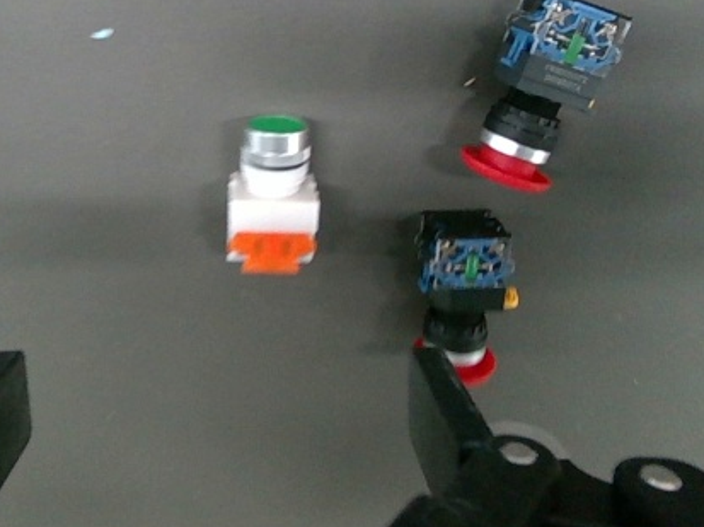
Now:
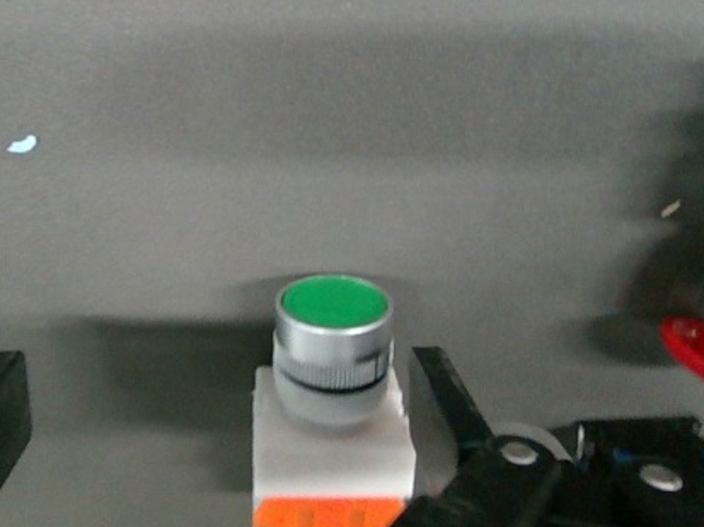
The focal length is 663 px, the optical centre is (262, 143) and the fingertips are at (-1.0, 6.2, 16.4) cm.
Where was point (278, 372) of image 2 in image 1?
[244, 164]
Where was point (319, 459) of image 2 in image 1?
[266, 210]
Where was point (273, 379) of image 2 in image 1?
[242, 174]
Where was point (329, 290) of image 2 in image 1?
[275, 119]
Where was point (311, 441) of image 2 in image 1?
[262, 200]
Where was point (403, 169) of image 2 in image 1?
[318, 54]
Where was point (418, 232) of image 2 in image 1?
[325, 92]
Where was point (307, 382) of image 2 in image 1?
[260, 165]
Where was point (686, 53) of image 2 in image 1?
out of view
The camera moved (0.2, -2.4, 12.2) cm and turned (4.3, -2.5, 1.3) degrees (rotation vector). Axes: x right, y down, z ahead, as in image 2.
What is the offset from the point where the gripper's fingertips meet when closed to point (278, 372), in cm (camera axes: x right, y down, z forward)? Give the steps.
Match in image 1: (244, 164)
Lens distortion: small
Corrected for the turn = (244, 164) rotated by (-4.3, 2.5, -1.3) degrees = (274, 214)
Parallax in y = 214 - 372 = -158 px
Pixels from centre = 214 - 143 = 71 px
Depth = (focal length × move down - pixels from centre × move ahead) / parallax = (663 × (-2.4) - 71 × 12.2) / (-158) = (-1591.2 - 866.2) / (-158) = -2457.4 / (-158) = 15.6 cm
Right of the camera = (x - centre x) × depth / focal length = (278 - 262) × 15.6 / 663 = 0.4 cm
Down from the camera = (y - centre y) × depth / focal length = (372 - 143) × 15.6 / 663 = 5.4 cm
From the fingertips = (right, down, depth) - fingertips = (0.4, 5.4, 15.6) - (-1.0, 6.2, 16.4) = (1.4, -0.8, -0.8) cm
Would the fingertips close on that exact spot? yes
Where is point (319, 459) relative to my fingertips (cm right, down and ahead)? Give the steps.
Match in image 1: (266, 210)
Lens distortion: small
Corrected for the turn = (266, 210) rotated by (-4.3, 2.5, -1.3) degrees = (297, 260)
Parallax in y = 260 - 459 = -199 px
Pixels from centre = 260 - 143 = 117 px
Depth = (focal length × move down - pixels from centre × move ahead) / parallax = (663 × (-2.4) - 117 × 12.2) / (-199) = (-1591.2 - 1427.4) / (-199) = -3018.6 / (-199) = 15.2 cm
Right of the camera = (x - centre x) × depth / focal length = (319 - 262) × 15.2 / 663 = 1.3 cm
Down from the camera = (y - centre y) × depth / focal length = (459 - 143) × 15.2 / 663 = 7.2 cm
From the fingertips = (right, down, depth) - fingertips = (1.3, 7.2, 15.2) - (-1.0, 6.2, 16.4) = (2.3, 1.0, -1.2) cm
Would the fingertips close on that exact spot? maybe
